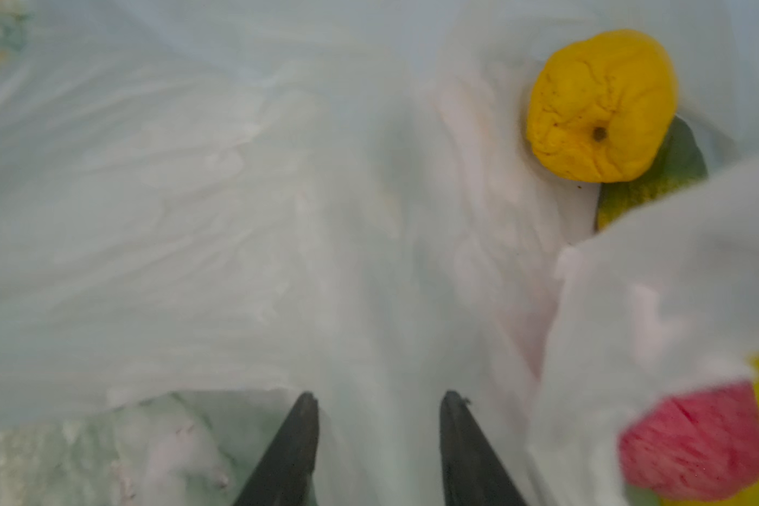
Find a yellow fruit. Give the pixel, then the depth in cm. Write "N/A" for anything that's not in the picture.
[600, 107], 17 centimetres
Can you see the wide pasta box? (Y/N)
N
